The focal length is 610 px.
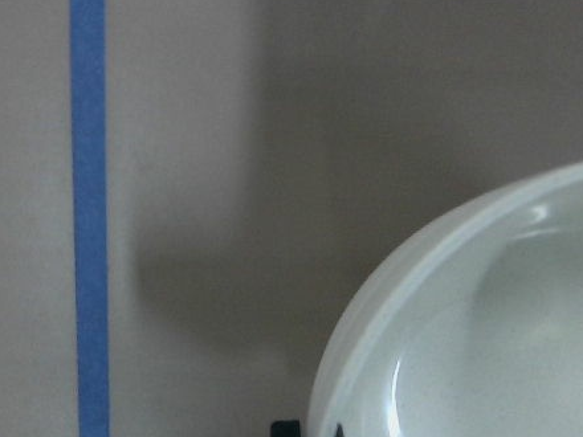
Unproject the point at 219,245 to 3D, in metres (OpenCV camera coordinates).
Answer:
(-0.023, 0.009, 0.194)

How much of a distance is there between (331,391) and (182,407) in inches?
3.04

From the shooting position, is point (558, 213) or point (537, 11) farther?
point (537, 11)

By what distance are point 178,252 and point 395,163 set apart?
0.244ft

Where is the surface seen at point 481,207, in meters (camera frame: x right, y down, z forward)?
(0.049, -0.003, 0.162)

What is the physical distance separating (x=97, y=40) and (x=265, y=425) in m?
0.135

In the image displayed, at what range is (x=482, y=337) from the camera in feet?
0.665

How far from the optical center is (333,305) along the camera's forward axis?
0.666 ft

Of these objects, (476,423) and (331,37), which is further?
(476,423)

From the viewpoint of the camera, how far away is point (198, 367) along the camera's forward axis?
20.1 centimetres

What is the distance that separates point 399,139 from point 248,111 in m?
0.048

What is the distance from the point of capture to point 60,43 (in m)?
0.176

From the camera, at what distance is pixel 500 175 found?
204mm

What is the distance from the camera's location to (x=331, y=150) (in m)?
0.194

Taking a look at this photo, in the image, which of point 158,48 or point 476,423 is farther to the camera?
point 476,423

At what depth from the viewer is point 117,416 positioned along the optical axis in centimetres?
20.0

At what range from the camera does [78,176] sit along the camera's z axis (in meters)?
0.184

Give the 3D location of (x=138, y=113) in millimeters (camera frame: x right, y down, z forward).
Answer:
(-46, -32, 183)

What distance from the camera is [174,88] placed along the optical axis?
0.183 m

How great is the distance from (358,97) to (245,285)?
6.9cm

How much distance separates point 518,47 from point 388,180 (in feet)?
0.187
